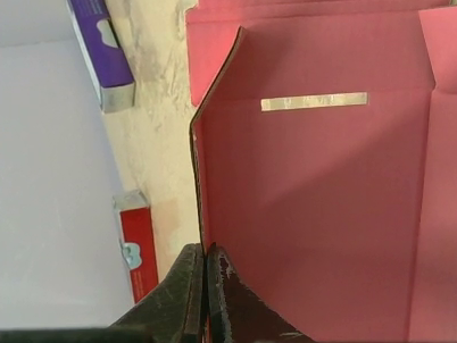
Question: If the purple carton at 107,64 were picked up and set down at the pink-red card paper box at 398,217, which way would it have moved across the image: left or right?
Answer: Right

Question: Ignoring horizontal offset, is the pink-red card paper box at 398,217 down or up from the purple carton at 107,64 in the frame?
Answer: Down

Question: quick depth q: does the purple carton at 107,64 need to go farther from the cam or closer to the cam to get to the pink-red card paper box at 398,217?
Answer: Closer

